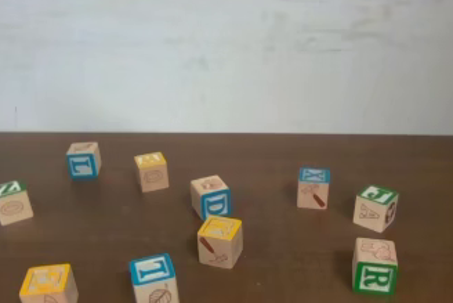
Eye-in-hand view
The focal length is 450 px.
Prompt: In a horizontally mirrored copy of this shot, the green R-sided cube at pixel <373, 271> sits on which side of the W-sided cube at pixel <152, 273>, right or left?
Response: left

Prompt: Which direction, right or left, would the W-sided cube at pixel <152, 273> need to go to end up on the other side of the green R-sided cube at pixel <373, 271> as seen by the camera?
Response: right

